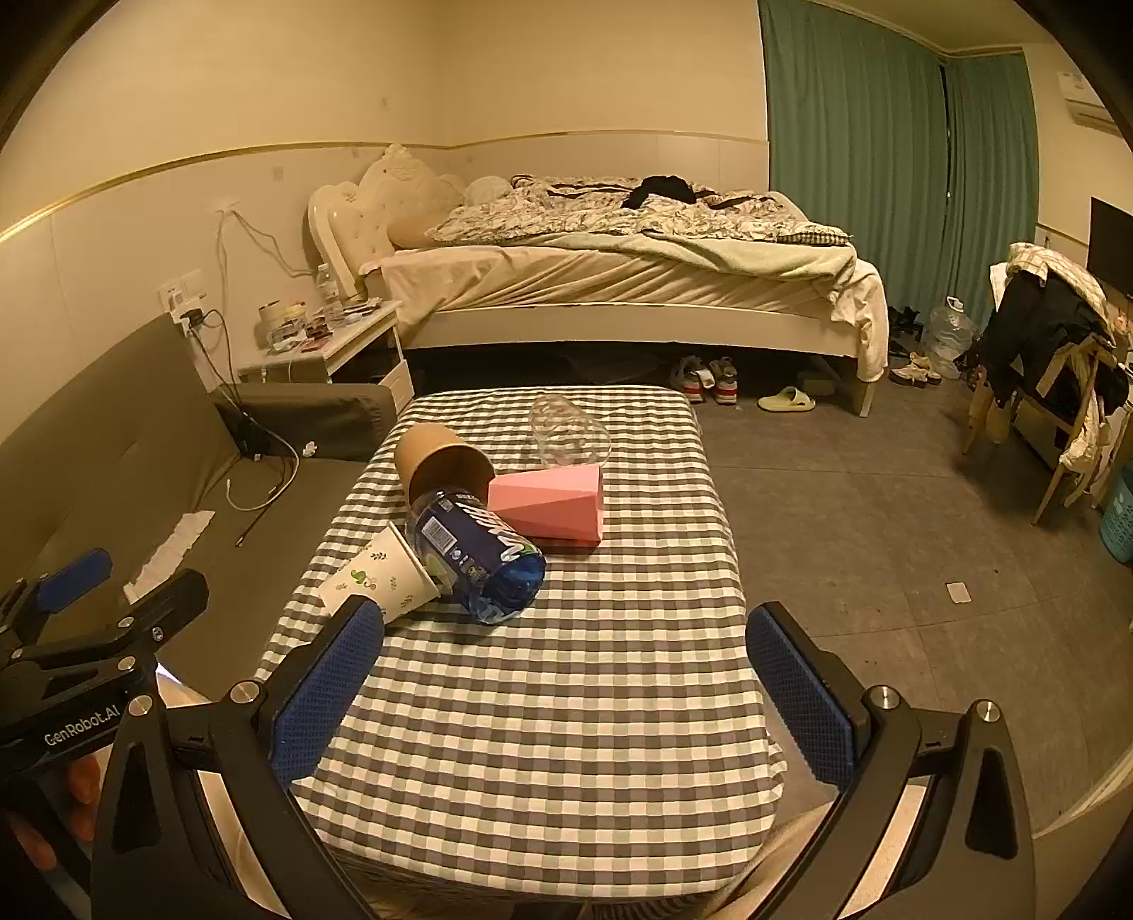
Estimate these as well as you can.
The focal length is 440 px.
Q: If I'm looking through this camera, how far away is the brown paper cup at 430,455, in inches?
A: 14.4
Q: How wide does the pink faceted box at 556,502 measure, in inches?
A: 2.3
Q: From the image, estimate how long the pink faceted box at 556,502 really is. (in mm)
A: 96
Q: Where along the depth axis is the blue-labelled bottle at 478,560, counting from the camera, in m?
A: 0.292
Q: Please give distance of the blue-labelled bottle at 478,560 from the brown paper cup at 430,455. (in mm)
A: 119
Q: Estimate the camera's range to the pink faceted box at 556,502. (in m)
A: 0.352
